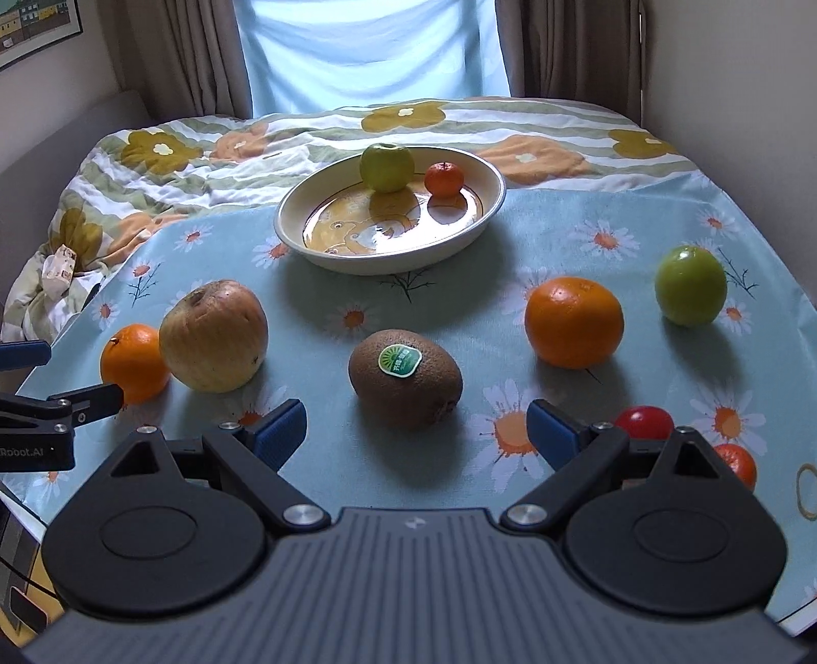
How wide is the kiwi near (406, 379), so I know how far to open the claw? 5 centimeters
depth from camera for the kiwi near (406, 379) 18 centimeters
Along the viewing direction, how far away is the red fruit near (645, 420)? 16 centimeters
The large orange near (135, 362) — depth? 20 centimeters
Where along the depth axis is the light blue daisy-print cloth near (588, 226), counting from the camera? 31 centimeters
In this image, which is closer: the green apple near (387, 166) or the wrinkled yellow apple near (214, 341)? the wrinkled yellow apple
